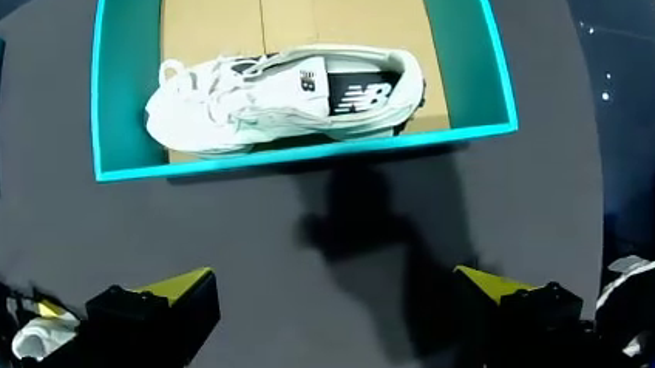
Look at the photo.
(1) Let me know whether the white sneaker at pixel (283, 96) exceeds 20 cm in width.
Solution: No.
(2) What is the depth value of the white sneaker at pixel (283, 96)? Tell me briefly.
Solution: Estimated at 27.5 cm.
